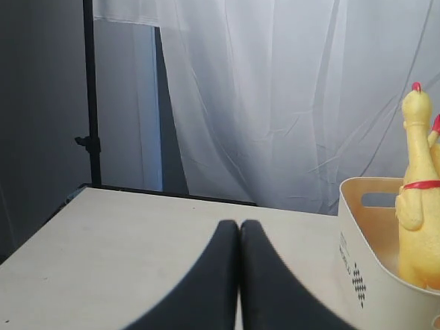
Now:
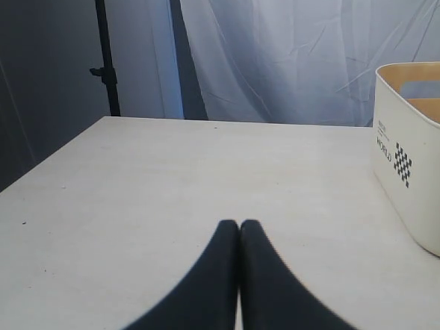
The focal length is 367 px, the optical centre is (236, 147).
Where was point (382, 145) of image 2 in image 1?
[343, 255]
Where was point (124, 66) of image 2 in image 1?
[107, 123]
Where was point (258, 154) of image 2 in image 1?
hidden
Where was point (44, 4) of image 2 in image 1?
[32, 61]
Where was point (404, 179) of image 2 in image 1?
[360, 298]
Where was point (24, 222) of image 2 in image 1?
[6, 321]
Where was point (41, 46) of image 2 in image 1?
[25, 98]
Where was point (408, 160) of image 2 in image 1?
[364, 285]
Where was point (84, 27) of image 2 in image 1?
[70, 85]
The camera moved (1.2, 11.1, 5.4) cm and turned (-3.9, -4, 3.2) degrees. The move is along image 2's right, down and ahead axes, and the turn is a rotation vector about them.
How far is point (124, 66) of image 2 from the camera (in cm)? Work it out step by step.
Same point in image 1: (107, 123)
Lens distortion: small
With the camera's turn undone = (107, 123) rotated by (3.9, 4, -3.2) degrees = (133, 105)
Shift in y = 105 - 66 = 39 px
Pixels from centre = 105 - 147 = -42 px
Depth = (focal length × move down - pixels from centre × move ahead) / shift = (367 × 11.1 - (-42) × 5.4) / 39 = (4073.7 - (-226.8)) / 39 = 4300.5 / 39 = 110.3 cm
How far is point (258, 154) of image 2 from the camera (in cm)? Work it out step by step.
Same point in image 1: hidden, so can't triangulate
Depth ≈ 59.3 cm
